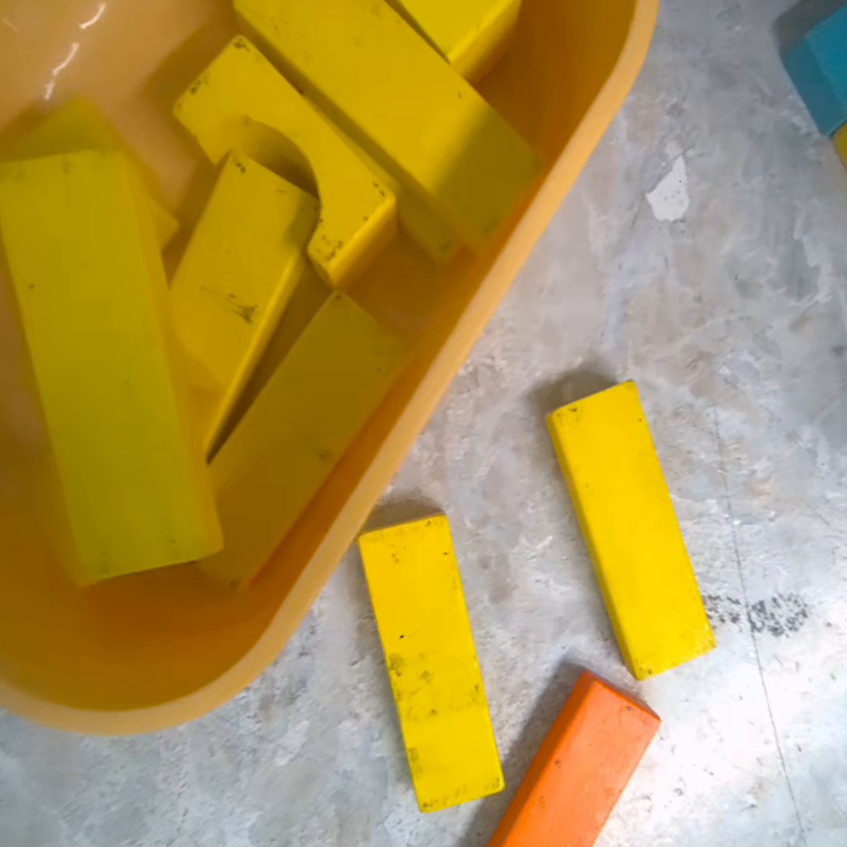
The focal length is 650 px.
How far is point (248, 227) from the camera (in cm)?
19.3
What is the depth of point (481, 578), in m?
0.226
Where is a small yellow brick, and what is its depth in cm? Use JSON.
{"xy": [413, 578], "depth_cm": 21.0}
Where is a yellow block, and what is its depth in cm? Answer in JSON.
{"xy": [600, 438], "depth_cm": 21.2}
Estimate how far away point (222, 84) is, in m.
0.180
